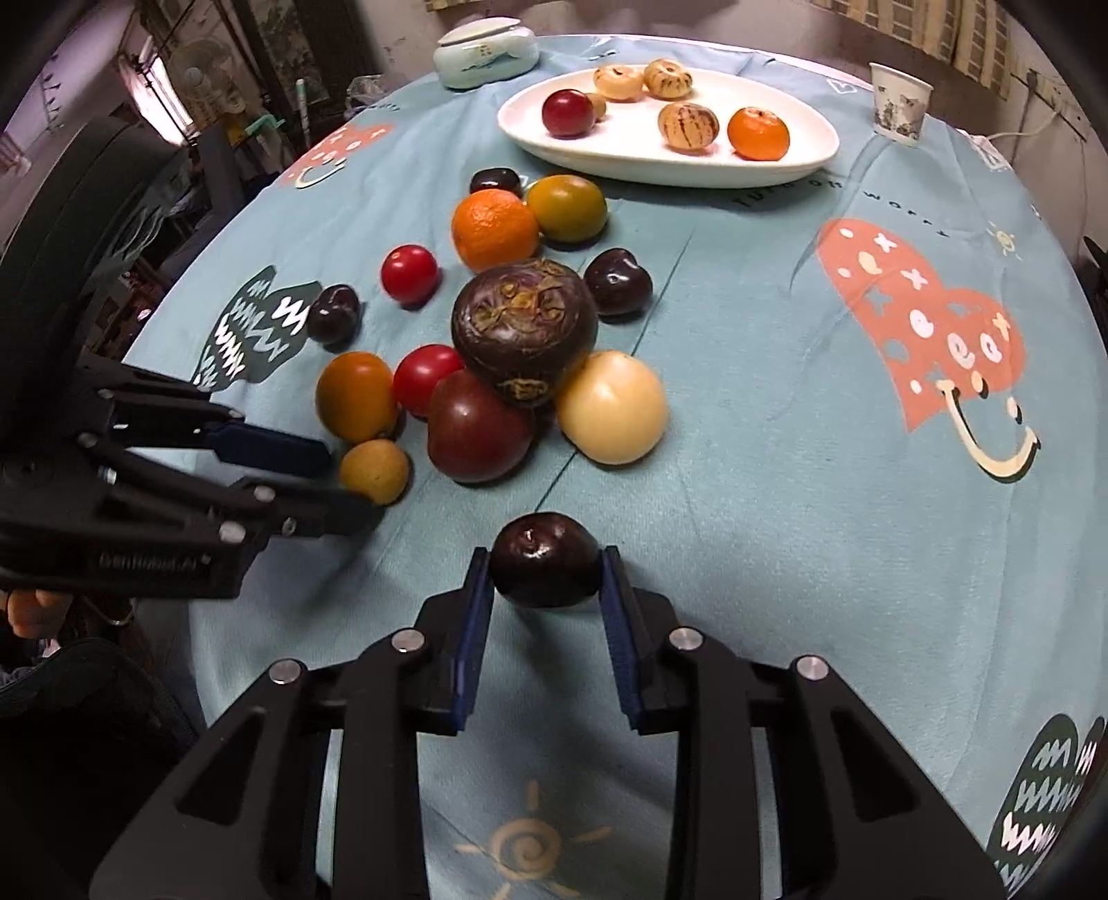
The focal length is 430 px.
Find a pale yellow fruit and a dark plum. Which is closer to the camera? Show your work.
Pale yellow fruit: at (611, 408), depth ≈ 13.1 cm
Dark plum: at (544, 559), depth ≈ 10.4 cm
Comparison: 10.4 < 13.1
Closer: dark plum
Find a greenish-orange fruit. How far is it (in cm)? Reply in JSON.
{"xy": [568, 207], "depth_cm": 18.4}
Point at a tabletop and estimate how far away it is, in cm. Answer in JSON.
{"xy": [796, 484], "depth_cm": 13.7}
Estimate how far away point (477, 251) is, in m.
0.18
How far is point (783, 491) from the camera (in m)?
0.14
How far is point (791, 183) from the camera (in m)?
0.20
